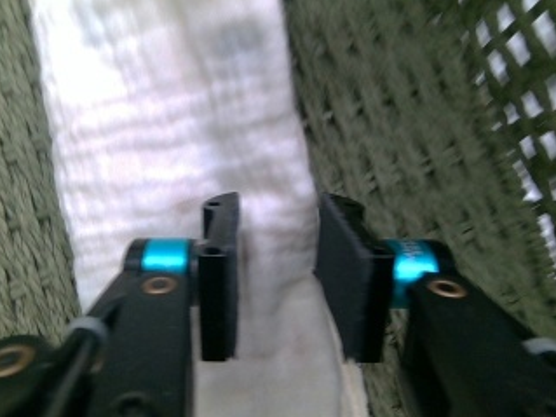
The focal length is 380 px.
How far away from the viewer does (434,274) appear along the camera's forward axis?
3.06 inches

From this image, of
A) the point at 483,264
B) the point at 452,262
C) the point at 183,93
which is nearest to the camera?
the point at 452,262

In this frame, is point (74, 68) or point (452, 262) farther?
point (74, 68)

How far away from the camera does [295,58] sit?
13.5 centimetres

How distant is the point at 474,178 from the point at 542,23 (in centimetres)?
4.8

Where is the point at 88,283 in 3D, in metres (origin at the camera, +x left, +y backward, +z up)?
(0.065, -0.123, -0.026)

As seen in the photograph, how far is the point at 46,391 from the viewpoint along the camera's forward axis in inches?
1.92

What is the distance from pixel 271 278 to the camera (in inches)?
4.40

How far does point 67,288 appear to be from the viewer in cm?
12.4

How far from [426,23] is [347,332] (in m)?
0.11

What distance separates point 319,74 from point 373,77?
19mm

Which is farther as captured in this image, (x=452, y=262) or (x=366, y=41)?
(x=366, y=41)

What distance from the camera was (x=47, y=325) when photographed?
4.82 inches

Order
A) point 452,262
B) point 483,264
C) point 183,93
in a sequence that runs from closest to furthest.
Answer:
point 452,262, point 183,93, point 483,264

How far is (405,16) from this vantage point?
0.453 ft

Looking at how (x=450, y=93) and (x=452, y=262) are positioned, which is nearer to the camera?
(x=452, y=262)

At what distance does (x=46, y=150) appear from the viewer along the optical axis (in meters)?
0.13

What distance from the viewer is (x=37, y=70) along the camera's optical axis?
13.0 cm

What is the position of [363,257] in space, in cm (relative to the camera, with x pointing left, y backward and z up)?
(-1.7, -7.7, -1.0)

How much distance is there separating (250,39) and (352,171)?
0.06 m

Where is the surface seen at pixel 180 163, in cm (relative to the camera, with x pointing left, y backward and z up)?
(2.9, -11.1, 1.3)

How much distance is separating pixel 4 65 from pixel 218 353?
0.428 feet

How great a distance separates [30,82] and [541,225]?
0.603 feet
